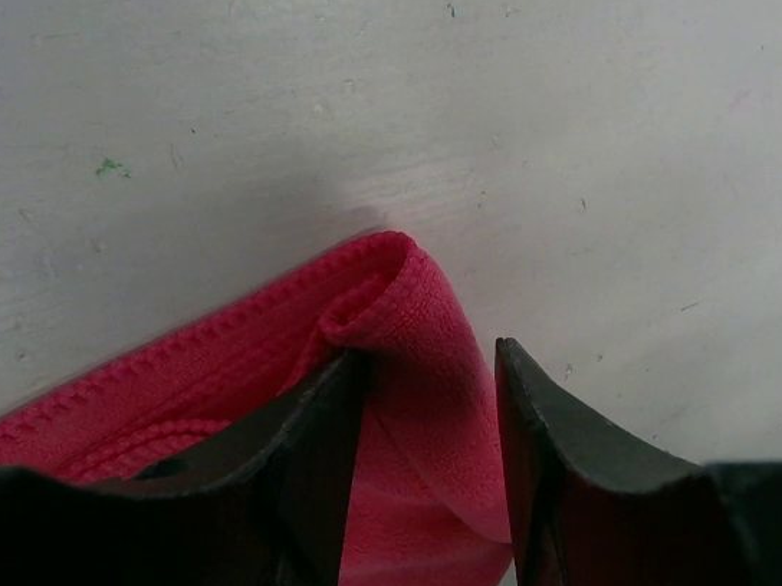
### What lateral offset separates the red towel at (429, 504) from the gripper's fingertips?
left: 0.2 cm

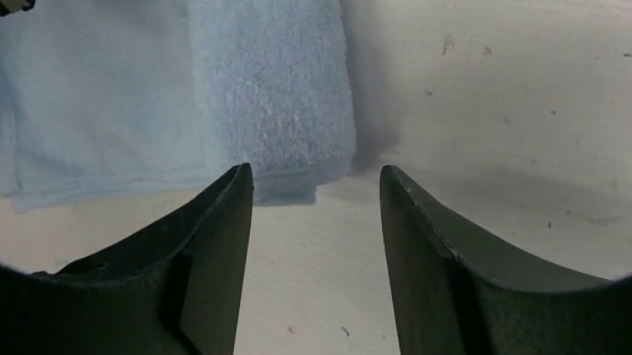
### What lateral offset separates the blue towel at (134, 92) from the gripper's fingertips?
left: 9.6 cm

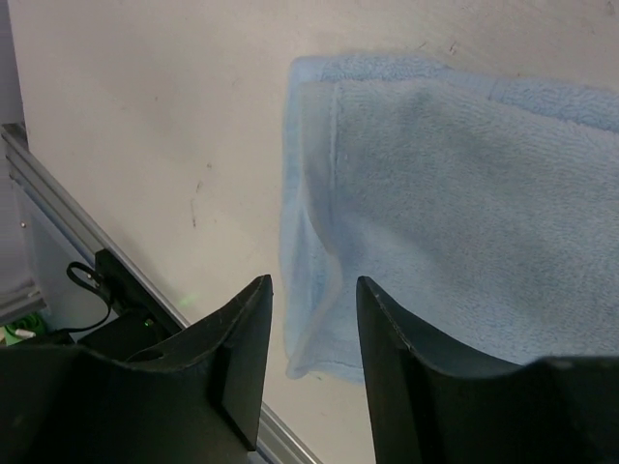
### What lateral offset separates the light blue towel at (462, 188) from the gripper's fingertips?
right: 5.9 cm

